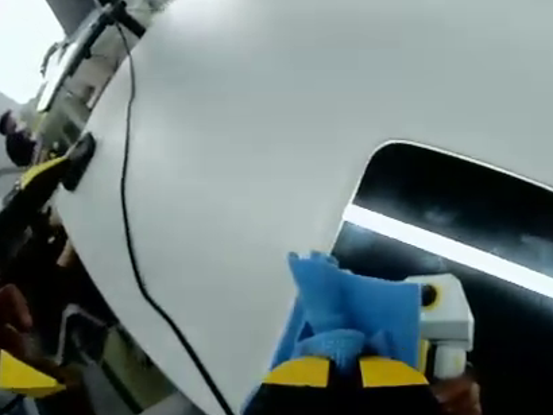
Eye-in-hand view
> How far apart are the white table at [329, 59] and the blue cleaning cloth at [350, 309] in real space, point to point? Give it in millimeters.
174 mm
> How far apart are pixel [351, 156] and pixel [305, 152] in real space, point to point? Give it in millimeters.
30 mm
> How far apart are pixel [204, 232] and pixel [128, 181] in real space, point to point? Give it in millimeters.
146 mm
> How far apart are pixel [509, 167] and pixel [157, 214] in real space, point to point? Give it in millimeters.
255 mm
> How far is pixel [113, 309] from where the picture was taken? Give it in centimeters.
23.8 cm
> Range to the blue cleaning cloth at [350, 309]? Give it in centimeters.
11.0 cm
